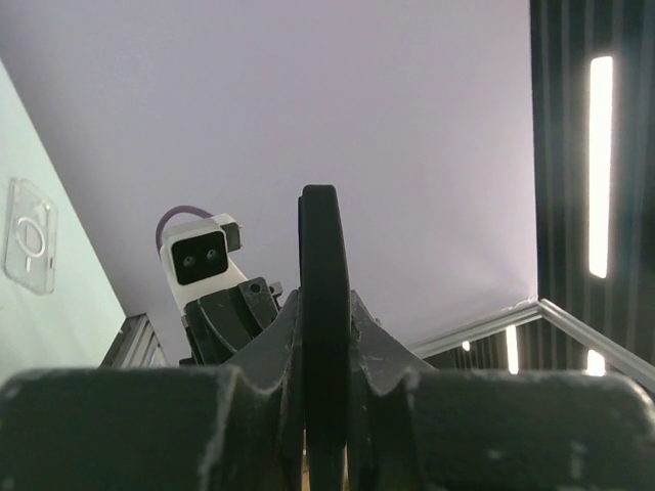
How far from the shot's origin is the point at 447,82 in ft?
2.648

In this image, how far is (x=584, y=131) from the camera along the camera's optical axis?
213.8cm

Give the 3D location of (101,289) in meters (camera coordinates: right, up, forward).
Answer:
(-0.382, -0.078, 0.667)

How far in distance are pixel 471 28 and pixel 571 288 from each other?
231.5 centimetres

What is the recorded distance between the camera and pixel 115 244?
76.4cm

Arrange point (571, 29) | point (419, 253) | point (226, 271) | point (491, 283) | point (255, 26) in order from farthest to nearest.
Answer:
point (571, 29) → point (491, 283) → point (419, 253) → point (255, 26) → point (226, 271)

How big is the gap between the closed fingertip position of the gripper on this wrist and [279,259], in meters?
0.707

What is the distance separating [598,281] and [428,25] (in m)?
2.193

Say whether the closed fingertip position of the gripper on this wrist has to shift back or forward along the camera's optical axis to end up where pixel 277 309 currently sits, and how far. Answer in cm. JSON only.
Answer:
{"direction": "forward", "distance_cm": 15.1}

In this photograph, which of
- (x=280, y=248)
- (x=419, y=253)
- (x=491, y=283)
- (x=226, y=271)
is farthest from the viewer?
(x=491, y=283)

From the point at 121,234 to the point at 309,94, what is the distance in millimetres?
447

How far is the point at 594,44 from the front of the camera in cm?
195.7

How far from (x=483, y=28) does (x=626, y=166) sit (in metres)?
1.648

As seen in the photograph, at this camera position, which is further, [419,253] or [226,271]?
[419,253]

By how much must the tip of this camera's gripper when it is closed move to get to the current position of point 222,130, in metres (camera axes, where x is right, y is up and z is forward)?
(-0.197, 0.228, 0.592)

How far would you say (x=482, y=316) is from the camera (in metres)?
1.023

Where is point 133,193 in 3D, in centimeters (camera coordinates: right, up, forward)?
(-36.5, 9.3, 74.3)

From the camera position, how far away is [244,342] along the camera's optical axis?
10.73 inches

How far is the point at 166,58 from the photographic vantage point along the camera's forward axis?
2.249ft

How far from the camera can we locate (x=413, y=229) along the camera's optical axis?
0.897m

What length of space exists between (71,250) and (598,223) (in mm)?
2464

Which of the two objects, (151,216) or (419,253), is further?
(419,253)

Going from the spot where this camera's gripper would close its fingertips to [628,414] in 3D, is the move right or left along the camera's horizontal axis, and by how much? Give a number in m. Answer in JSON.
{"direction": "right", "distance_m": 0.026}

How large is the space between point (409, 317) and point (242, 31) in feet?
2.319

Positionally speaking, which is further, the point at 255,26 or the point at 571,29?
the point at 571,29

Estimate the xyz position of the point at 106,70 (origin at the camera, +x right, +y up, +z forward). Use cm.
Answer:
(-37.5, 29.2, 67.1)

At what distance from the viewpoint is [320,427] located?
0.323 ft
